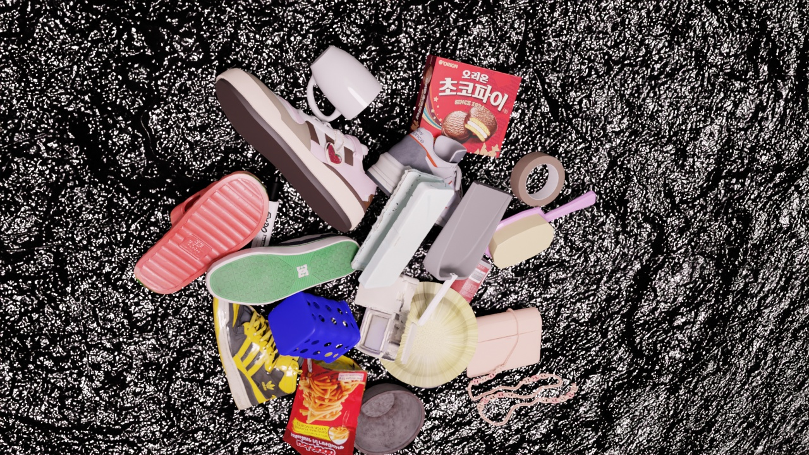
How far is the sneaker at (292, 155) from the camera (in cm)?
84.2
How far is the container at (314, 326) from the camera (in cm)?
92.9
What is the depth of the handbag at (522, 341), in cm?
106.9
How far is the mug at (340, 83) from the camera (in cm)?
84.1
